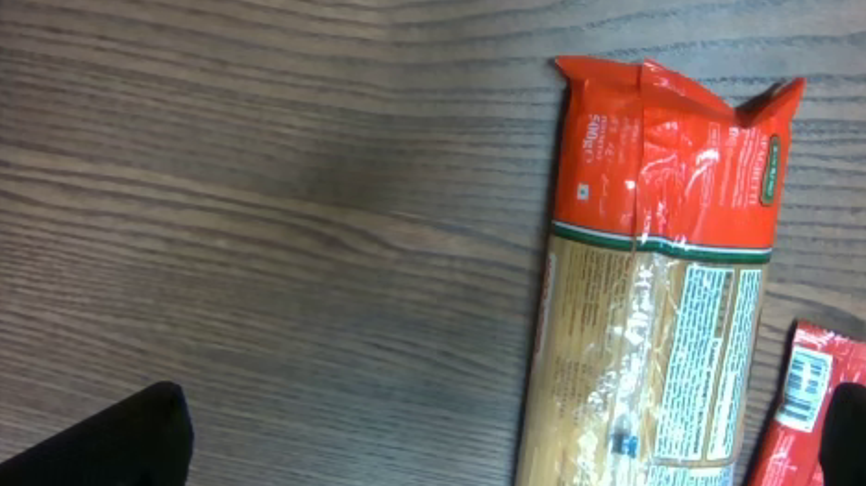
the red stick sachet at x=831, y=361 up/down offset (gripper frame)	down by 3.6 in
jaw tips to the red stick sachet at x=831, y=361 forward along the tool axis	4.7 in
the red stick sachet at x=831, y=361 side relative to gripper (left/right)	right
